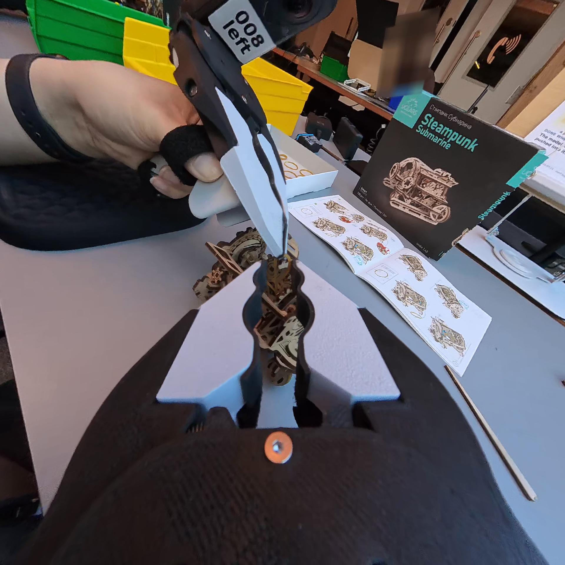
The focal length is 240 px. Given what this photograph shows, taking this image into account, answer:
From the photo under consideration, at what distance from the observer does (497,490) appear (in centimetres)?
4.7

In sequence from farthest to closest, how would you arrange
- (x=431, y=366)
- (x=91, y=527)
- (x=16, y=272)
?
1. (x=431, y=366)
2. (x=16, y=272)
3. (x=91, y=527)

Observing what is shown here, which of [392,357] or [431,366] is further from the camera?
[431,366]

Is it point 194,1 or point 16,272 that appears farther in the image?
point 16,272

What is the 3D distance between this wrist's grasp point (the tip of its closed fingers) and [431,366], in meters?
0.201

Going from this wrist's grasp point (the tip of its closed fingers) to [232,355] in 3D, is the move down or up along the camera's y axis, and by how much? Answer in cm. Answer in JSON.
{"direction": "down", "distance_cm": 3.6}

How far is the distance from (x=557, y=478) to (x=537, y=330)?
0.218m

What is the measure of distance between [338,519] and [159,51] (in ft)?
2.229

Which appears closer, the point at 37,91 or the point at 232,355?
the point at 232,355

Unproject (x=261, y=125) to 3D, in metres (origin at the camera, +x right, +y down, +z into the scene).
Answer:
(-0.017, -0.124, 0.187)

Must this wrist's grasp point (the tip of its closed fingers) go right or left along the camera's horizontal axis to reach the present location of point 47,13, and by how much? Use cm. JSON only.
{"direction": "left", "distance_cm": 37.7}

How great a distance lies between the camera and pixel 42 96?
17.0 cm

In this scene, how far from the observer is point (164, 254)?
0.231m

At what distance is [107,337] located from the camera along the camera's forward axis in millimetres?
168

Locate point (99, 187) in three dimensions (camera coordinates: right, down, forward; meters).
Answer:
(-0.183, -0.095, 0.237)

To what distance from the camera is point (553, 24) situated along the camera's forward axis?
269.2 centimetres

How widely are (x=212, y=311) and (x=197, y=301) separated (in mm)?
124

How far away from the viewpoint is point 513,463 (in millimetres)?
194

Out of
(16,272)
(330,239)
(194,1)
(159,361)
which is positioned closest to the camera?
(159,361)

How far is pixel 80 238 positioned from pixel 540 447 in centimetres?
44.9

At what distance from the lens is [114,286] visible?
195mm

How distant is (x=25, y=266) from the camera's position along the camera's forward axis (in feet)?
0.600

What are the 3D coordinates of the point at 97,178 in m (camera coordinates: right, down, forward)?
(-0.191, -0.107, 0.244)

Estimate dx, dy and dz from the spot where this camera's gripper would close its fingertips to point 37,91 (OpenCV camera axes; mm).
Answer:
(-173, -123, 16)

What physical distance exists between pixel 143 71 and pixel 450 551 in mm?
600

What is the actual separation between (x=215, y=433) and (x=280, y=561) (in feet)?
0.077

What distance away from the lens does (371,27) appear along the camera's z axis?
1.577 m
